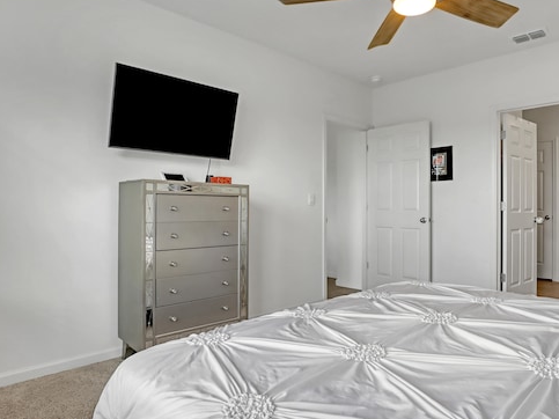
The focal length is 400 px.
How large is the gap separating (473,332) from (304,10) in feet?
8.78

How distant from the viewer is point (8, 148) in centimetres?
253

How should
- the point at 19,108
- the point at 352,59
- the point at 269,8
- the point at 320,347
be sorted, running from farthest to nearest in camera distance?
1. the point at 352,59
2. the point at 269,8
3. the point at 19,108
4. the point at 320,347

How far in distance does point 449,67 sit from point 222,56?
2.50 m

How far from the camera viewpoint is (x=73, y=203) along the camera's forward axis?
109 inches

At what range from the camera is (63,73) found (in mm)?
2725

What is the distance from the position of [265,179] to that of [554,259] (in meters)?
4.53

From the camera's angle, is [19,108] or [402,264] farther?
[402,264]

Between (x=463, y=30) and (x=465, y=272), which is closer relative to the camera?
(x=463, y=30)

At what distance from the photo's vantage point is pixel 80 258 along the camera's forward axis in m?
2.81

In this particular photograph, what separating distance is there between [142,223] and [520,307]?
219 cm

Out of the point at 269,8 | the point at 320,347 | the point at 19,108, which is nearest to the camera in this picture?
the point at 320,347

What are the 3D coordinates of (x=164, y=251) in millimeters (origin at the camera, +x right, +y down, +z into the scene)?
(-758, 280, 2727)

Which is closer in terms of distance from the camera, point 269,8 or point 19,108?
point 19,108

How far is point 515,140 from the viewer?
4183mm

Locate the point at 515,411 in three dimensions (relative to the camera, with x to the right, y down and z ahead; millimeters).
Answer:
(544, 465, 901)

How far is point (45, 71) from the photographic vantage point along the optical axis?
2661 millimetres

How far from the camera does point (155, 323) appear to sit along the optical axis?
8.82ft

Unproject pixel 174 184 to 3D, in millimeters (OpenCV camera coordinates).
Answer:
(-714, -172, 2784)

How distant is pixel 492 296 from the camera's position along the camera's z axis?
6.54 feet

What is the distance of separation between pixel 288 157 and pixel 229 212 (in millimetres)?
1271

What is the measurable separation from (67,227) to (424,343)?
238 centimetres

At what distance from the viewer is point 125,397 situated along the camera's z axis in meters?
1.16
